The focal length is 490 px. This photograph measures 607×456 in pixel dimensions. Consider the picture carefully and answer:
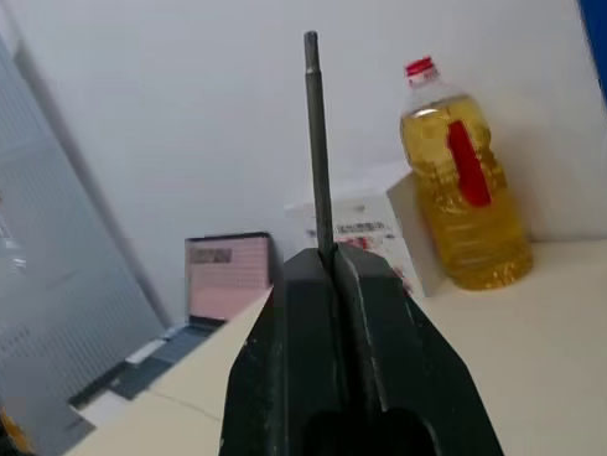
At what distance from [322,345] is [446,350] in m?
0.018

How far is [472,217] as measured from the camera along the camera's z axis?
53.6cm

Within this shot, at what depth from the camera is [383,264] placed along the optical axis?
0.086 m

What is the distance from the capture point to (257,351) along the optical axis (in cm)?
6.9

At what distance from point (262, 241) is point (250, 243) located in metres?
0.039

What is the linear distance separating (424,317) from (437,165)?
0.494 meters

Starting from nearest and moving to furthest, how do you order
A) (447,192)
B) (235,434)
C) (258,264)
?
(235,434), (447,192), (258,264)

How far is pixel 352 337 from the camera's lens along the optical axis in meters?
0.071

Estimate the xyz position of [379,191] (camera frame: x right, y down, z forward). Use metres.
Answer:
(0.088, -0.043, 0.571)

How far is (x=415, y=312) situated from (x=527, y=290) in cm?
51.4

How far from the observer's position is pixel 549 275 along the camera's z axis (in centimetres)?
54.5

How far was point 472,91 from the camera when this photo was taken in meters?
0.587

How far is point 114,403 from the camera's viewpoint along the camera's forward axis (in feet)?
3.188

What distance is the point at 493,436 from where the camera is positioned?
0.198 ft

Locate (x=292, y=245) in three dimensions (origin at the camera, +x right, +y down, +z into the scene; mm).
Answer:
(-21, 34, 937)

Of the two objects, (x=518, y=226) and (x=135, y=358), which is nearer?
(x=518, y=226)

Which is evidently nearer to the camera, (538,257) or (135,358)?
(538,257)

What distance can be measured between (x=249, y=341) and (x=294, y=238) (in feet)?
2.803

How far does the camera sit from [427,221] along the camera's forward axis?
587 millimetres

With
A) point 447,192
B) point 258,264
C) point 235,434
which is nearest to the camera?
point 235,434

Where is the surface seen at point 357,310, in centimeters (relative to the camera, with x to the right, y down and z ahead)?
(0.8, 1.2, 7.3)

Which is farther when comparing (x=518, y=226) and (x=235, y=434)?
(x=518, y=226)

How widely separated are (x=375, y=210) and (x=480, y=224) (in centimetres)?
11.7
